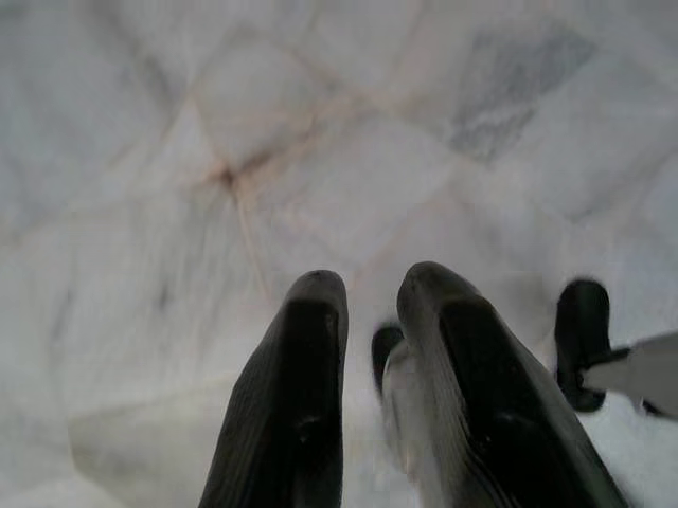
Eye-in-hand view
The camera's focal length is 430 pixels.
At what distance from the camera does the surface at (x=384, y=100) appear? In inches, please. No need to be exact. 26 inches
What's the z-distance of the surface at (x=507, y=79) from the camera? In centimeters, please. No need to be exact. 66 centimeters
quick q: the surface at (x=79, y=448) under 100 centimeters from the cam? yes
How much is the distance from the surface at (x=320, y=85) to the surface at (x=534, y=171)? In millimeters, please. 356 millimeters
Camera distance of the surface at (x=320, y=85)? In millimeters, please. 681 millimeters
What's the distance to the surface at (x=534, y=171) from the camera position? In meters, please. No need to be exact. 0.65 meters
